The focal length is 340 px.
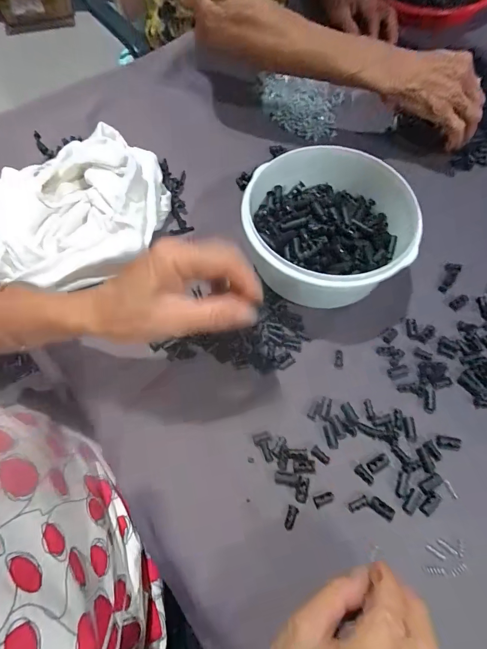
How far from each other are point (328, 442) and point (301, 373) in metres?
0.066

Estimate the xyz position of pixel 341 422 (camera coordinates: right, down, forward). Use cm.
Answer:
(8.8, 8.8, 30.9)

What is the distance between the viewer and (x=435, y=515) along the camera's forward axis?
278 millimetres

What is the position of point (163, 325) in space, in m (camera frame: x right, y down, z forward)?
(-0.053, 0.000, 0.228)

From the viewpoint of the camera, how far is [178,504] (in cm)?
28.3

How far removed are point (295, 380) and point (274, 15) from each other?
0.381 metres

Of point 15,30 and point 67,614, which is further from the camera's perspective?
point 15,30

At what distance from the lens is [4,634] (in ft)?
0.562

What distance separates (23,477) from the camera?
235 millimetres

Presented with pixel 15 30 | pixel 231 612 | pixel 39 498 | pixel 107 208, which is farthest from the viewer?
pixel 15 30

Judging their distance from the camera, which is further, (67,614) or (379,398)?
(379,398)

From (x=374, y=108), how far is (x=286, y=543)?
0.536m

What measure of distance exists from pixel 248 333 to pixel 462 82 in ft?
1.177

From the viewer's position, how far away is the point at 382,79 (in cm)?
39.2

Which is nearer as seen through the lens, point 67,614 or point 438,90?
point 67,614

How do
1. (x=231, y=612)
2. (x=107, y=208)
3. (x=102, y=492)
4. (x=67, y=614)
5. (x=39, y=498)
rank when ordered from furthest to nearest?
(x=107, y=208) → (x=102, y=492) → (x=231, y=612) → (x=39, y=498) → (x=67, y=614)

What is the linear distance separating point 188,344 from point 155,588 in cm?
22.9

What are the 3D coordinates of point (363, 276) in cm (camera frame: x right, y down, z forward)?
(10.1, -4.1, 28.9)

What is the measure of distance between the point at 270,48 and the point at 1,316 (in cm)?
39.7

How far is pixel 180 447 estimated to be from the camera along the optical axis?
30.1 cm

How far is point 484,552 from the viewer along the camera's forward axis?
267 mm

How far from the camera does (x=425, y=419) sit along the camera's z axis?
1.016 ft

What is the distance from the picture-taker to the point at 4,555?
196 millimetres
